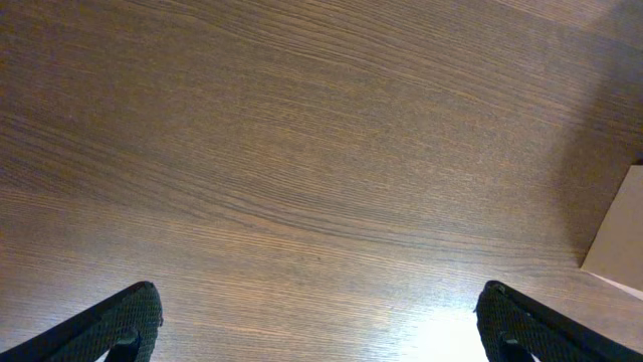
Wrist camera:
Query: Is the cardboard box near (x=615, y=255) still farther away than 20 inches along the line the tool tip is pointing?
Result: no
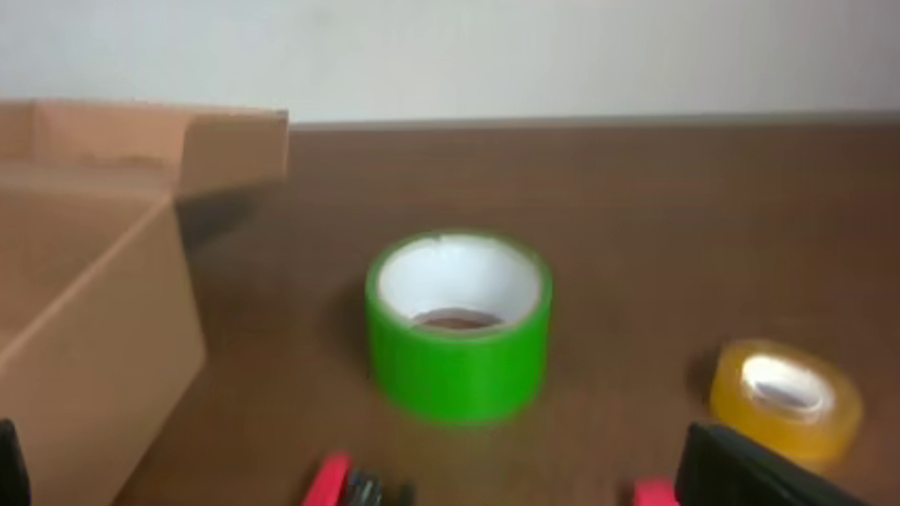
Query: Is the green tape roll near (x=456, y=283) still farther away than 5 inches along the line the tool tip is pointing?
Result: yes
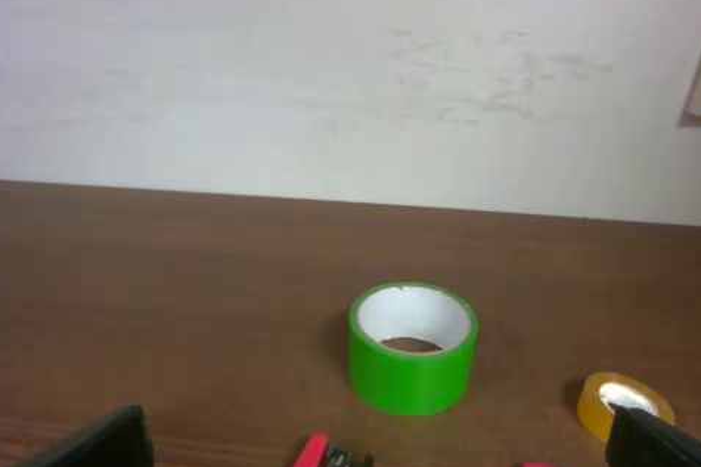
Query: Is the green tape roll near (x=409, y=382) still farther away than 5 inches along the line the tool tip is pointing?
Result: yes
